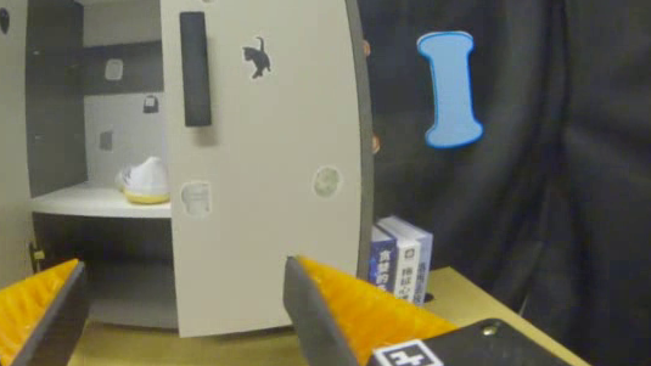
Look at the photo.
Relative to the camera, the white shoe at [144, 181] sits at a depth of 20.1 in.
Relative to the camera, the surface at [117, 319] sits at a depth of 19.9 in.
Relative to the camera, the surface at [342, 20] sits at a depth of 18.8 in.
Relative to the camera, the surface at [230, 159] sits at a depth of 18.0 in.
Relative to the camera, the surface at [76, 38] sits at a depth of 24.3 in.
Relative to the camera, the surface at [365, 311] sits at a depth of 4.8 in.
